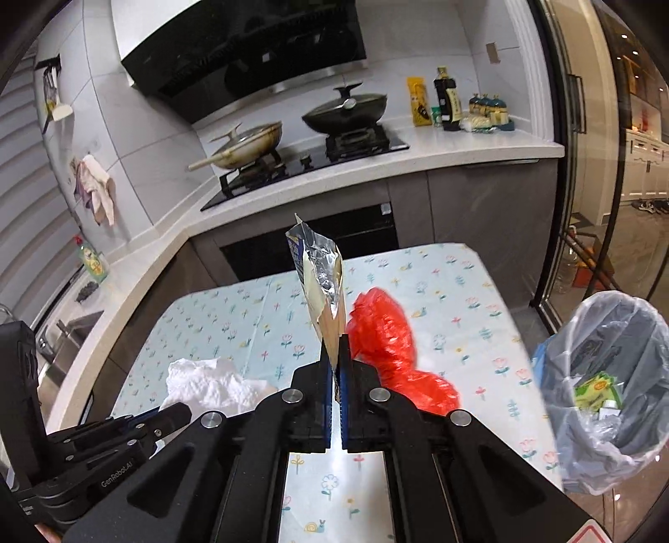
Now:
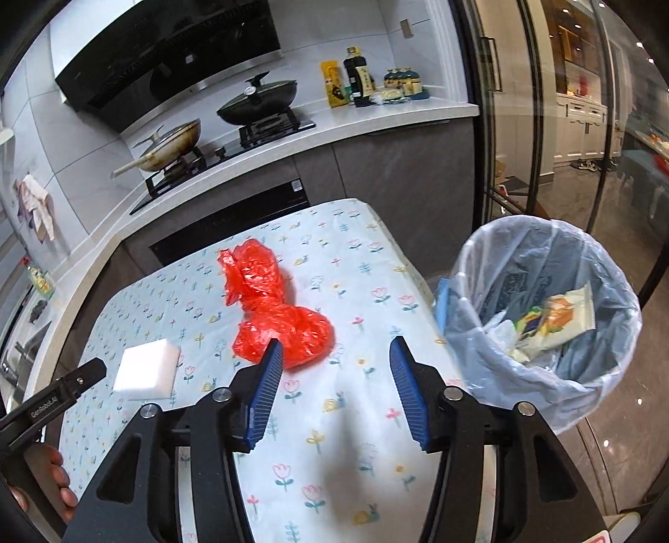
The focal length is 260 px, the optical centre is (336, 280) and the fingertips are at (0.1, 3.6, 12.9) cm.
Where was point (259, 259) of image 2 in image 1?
[392, 318]
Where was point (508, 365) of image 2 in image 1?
[591, 442]
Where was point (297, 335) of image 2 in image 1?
[433, 407]
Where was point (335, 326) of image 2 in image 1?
[460, 395]
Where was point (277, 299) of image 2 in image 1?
[411, 365]
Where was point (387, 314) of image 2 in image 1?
[506, 387]
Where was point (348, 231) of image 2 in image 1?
[464, 286]
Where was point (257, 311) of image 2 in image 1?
[391, 376]
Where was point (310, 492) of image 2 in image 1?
out of view
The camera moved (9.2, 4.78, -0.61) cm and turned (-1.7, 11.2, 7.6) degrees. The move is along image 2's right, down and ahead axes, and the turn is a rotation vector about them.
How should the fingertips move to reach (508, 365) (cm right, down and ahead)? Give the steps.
Same point in image 1: (591, 442)
Lens distortion: too large to triangulate
Depth by eye ≈ 16.6 cm
Right of the camera ≈ 13.8 cm
Down from the camera ≈ 6.8 cm
Offset = (right, down, depth) - fingertips = (13.8, 6.8, 16.6) - (0.1, 3.6, 12.9) = (13.7, 3.2, 3.7) cm
Between the fingers? no
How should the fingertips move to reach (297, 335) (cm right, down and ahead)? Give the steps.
Same point in image 1: (433, 407)
Lens distortion: too large to triangulate
Depth by eye ≈ 21.7 cm
Right of the camera = (x - centre x) · depth / focal length = (297 - 336) · 21.7 / 260 = -3.3 cm
Down from the camera = (y - centre y) · depth / focal length = (335 - 280) · 21.7 / 260 = 4.6 cm
Offset = (right, down, depth) - fingertips = (-3.3, 4.6, 21.7) - (0.1, 3.6, 12.9) = (-3.4, 1.0, 8.8) cm
Between the fingers? no
